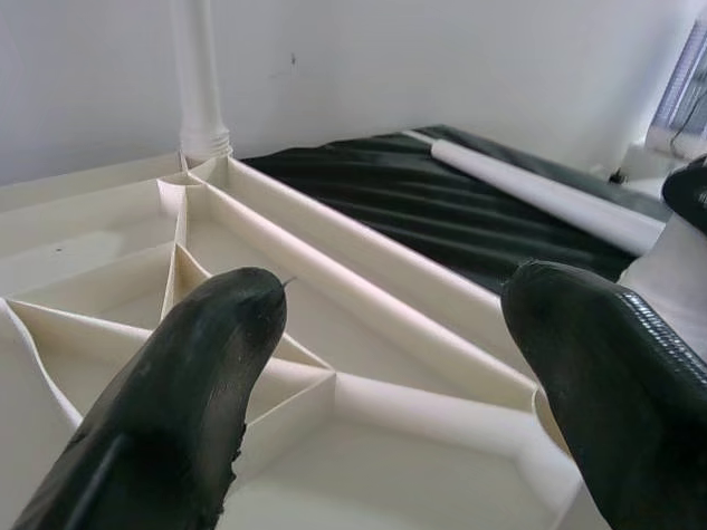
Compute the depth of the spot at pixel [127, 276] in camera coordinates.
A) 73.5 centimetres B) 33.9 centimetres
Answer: B)
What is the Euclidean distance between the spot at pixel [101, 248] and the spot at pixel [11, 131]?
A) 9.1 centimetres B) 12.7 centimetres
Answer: B)
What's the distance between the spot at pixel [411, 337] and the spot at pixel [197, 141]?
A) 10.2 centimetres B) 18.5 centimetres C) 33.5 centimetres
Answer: C)
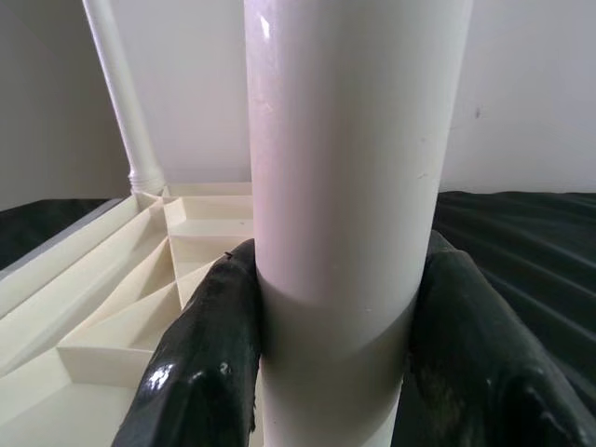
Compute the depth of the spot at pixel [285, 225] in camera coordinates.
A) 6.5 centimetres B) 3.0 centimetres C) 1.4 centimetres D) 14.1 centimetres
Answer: A)
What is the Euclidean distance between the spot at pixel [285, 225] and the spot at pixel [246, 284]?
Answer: 1.5 centimetres
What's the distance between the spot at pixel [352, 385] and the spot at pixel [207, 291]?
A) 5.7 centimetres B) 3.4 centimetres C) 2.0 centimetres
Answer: B)
